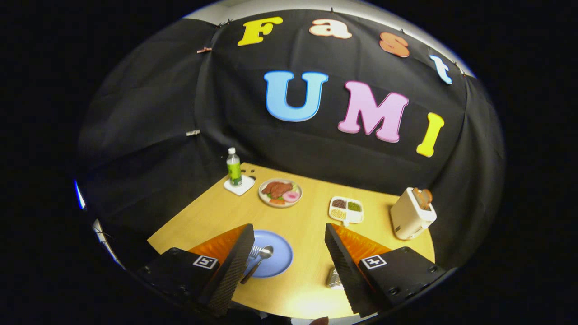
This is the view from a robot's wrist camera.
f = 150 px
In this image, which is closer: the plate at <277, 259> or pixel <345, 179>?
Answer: plate at <277, 259>
